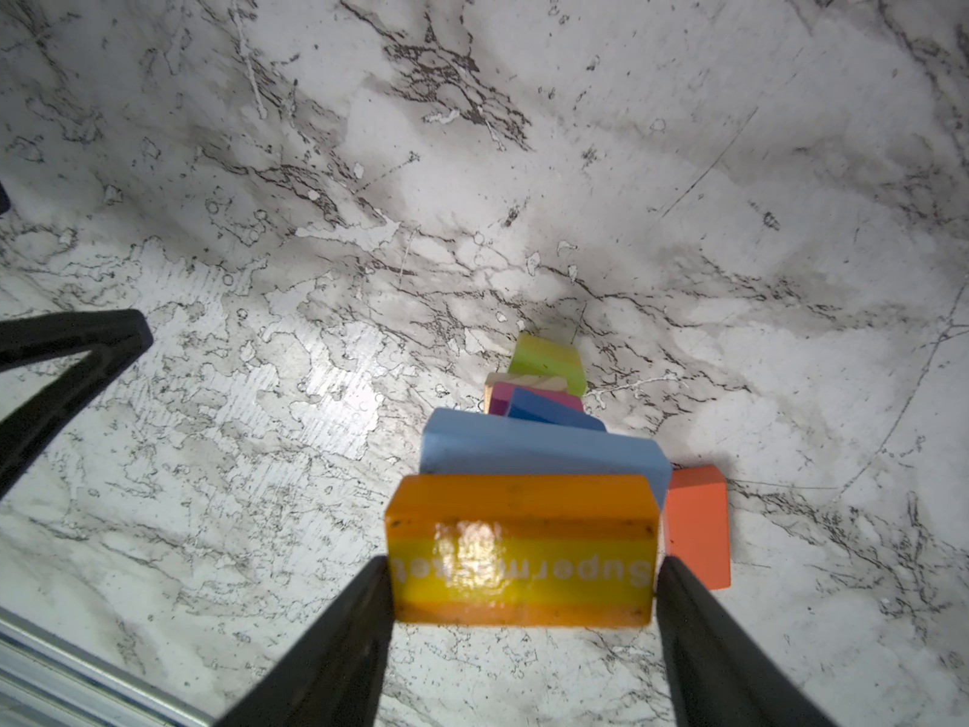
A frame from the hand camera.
To slide the red-orange block at (696, 529) away from the centre of the photo, which side of it should I push, right or left? Answer: left
Suppose the photo fades out column by column, beginning on the left. Is the red-orange block at (696, 529) gone before the middle of the picture? Answer: no
